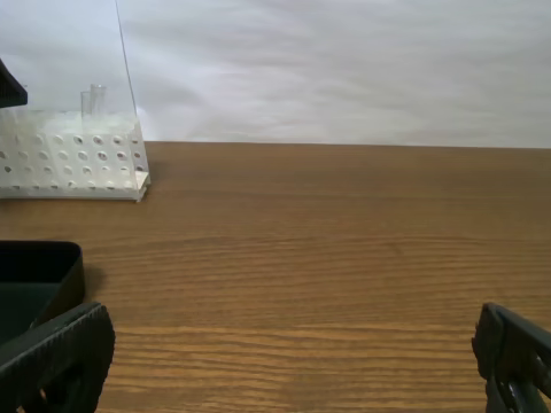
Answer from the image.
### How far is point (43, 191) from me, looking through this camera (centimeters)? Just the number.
46.4

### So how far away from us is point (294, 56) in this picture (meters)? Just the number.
0.558

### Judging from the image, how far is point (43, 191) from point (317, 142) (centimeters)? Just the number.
40.1

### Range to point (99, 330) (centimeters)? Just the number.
9.5

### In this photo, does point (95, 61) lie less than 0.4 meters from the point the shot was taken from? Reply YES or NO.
NO

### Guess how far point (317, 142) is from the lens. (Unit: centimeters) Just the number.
63.6

